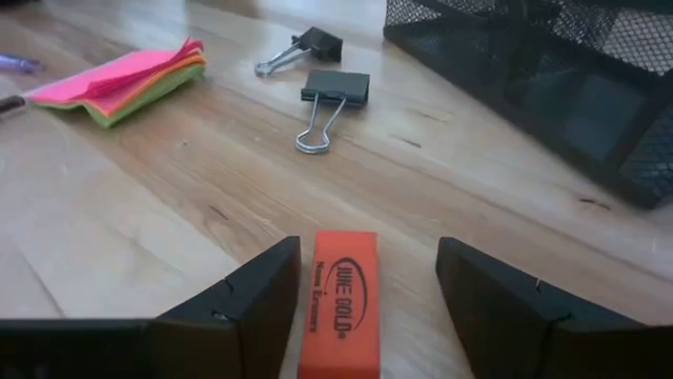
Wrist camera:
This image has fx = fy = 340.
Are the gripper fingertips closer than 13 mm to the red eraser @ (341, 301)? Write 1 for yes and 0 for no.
0
